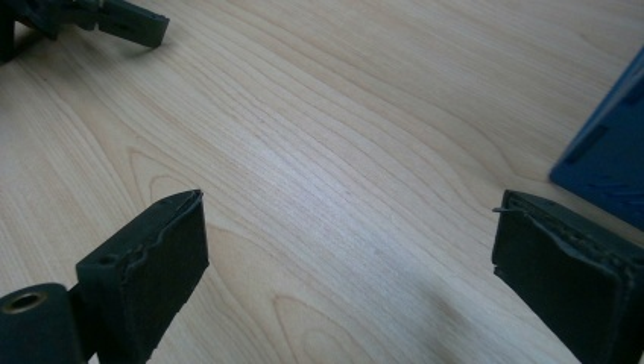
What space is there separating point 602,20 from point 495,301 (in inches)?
7.46

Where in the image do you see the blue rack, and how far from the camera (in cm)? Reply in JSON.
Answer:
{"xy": [608, 160], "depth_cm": 12.5}

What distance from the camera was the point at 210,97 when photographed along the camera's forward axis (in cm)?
20.9

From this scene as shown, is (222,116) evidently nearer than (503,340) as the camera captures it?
No

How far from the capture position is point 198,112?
0.668ft

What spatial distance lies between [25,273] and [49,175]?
60mm

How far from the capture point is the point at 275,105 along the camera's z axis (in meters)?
0.20

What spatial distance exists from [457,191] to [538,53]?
10.8 cm

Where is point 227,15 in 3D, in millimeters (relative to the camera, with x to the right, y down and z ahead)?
(-71, -126, 249)

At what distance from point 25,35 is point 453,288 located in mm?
369

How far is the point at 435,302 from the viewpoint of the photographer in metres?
0.14

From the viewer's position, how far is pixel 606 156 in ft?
0.41

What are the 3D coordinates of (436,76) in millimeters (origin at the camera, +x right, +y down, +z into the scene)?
(68, -62, 194)

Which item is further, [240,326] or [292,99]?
[292,99]

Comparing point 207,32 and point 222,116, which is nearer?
point 222,116

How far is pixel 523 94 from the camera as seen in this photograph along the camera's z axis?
0.591 ft

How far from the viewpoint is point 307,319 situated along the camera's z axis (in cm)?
13.8

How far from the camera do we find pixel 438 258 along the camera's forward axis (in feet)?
0.47
